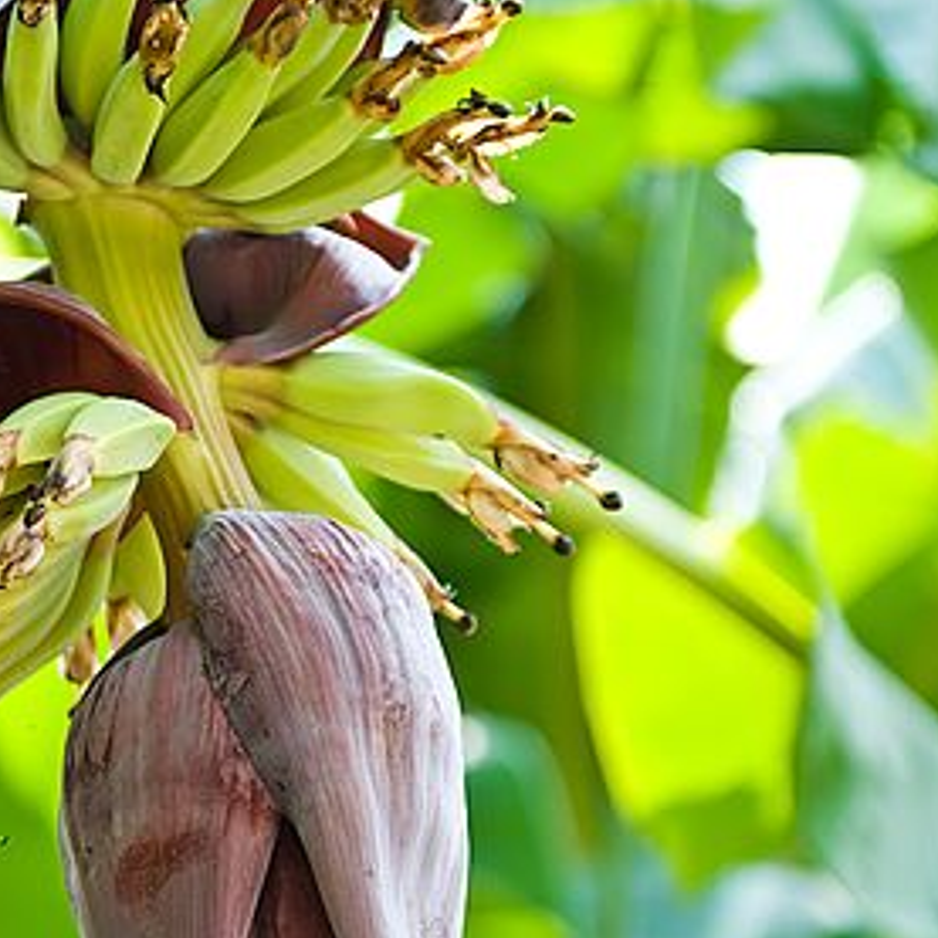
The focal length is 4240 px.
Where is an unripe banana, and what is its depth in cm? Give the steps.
Pixel: (438, 479)
Edge pixels: (286, 411), (570, 540)
Size in the image = √((570 - 286)² + (540 - 411)²) = 312 px
Physical size ≈ 9.4 cm
Depth = focal length · physical size / size in the image = 4240 · 9.4 / 312 = 127.7 cm
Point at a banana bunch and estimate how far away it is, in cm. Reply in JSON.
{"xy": [215, 76], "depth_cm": 123.2}
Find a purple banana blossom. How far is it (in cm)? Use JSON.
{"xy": [272, 885], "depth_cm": 111.7}
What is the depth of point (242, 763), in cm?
111.6
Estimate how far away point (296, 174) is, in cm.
123.6
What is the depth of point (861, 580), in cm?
274.9
